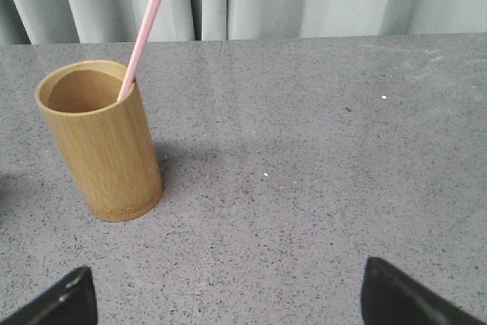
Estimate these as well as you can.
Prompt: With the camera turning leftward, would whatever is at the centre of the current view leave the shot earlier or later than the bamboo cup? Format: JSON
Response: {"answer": "earlier"}

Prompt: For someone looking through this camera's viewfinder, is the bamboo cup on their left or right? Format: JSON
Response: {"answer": "left"}

